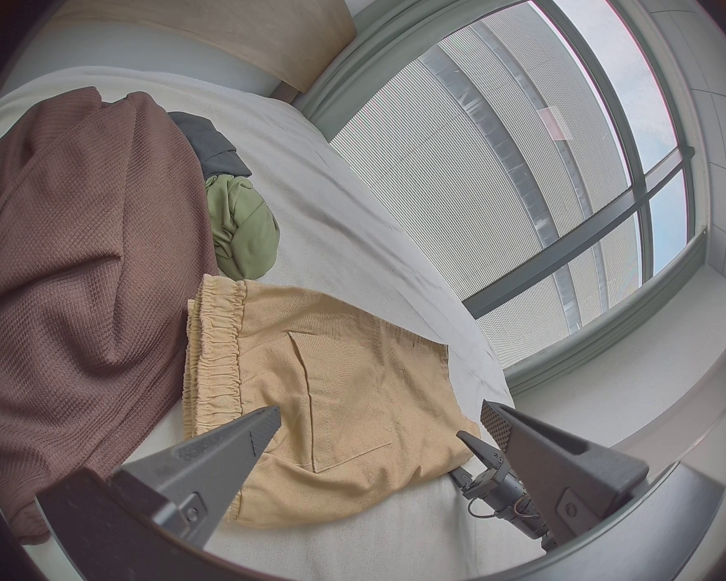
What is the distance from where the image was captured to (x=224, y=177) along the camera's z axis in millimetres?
198

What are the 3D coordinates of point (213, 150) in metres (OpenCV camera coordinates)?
(-0.173, -0.161, 0.193)

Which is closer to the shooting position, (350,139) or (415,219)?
(350,139)

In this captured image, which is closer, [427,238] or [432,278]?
[432,278]

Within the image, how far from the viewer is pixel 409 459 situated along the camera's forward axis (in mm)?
188

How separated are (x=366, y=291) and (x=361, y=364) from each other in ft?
0.566

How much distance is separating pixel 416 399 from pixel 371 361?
0.113 meters

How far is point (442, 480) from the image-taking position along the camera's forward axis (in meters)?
0.245

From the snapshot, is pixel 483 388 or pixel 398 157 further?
pixel 398 157

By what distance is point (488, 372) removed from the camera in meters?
0.813

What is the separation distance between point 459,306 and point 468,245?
0.395m

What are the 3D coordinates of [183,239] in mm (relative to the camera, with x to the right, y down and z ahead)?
(-151, -44, 149)

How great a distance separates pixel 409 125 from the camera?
91.7 cm

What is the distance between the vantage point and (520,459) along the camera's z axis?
5.3cm

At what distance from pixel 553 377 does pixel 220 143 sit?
2355 mm

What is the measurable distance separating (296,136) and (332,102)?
0.434 metres

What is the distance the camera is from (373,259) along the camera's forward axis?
49.8 centimetres

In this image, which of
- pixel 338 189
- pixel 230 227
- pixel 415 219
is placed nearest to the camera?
pixel 230 227

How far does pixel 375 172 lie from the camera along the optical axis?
1.072m

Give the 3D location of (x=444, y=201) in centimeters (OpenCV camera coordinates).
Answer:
(45.0, -50.3, 110.6)

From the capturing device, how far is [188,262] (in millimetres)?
150

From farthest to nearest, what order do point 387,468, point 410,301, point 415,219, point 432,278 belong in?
point 415,219, point 432,278, point 410,301, point 387,468

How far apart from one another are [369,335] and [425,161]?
108.5cm
